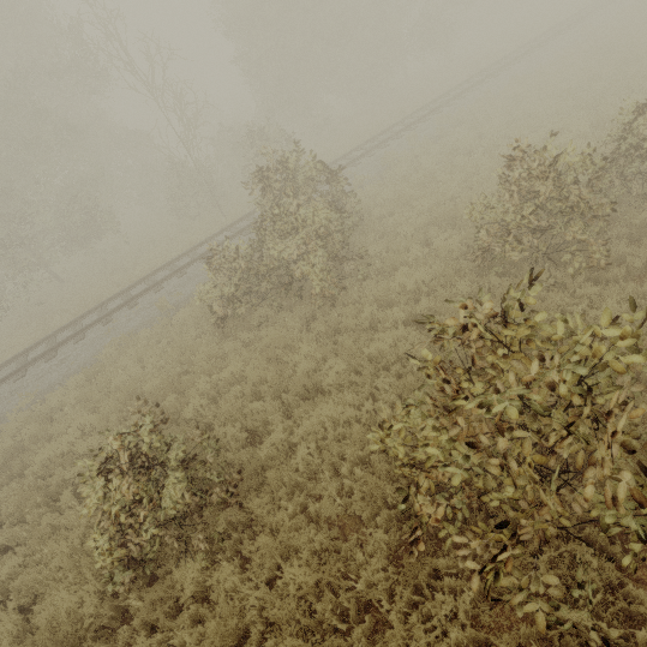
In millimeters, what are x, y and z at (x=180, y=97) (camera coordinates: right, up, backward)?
(-6597, 10446, -18216)

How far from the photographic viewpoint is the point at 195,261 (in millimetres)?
15421

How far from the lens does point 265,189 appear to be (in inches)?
414

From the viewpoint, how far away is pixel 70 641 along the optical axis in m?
5.43

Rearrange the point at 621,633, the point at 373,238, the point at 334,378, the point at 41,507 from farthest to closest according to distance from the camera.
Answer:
the point at 373,238 > the point at 41,507 > the point at 334,378 > the point at 621,633

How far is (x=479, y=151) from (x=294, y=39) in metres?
20.0

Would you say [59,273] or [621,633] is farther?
[59,273]

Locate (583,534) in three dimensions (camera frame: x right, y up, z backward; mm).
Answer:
(2885, -2340, -4121)

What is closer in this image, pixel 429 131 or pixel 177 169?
pixel 429 131

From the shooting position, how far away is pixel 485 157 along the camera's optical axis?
540 inches

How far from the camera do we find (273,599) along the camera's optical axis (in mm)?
4924

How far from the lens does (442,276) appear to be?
9.16m

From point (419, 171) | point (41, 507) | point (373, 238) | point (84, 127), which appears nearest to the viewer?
point (41, 507)

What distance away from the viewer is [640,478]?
2.83m

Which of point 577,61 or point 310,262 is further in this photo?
point 577,61

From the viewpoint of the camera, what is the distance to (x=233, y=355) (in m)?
9.77

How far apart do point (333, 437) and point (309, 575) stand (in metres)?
2.11

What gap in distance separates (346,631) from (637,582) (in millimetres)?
3228

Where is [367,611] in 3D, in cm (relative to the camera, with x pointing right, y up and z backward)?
(54, -351, -459)

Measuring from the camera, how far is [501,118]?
54.3 ft

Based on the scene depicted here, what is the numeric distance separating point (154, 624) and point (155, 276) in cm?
1318

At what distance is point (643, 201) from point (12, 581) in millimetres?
14251
